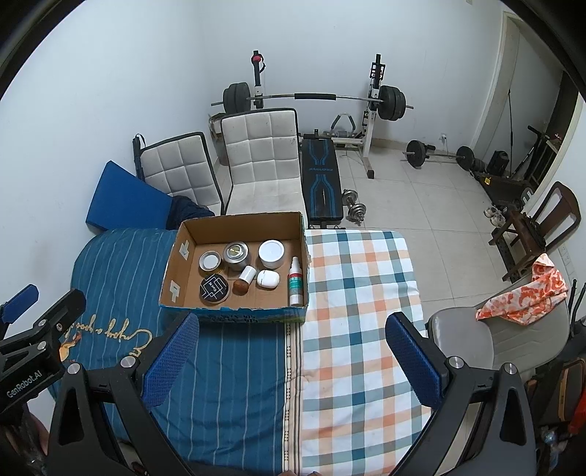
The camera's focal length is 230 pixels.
Question: Find a checked cover. Give the pixel, then the depth in cm.
Answer: (359, 286), 56 cm

Question: At which pixel can you see the weight bench, and how far away, in cm?
Answer: (322, 183), 164 cm

Question: Does point (235, 127) appear deeper in the image than point (444, 224)?
Answer: no

Question: Give a pixel on the barbell rack, and its distance along the optical axis in cm.
Answer: (315, 96), 151 cm

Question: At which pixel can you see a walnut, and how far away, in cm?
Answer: not found

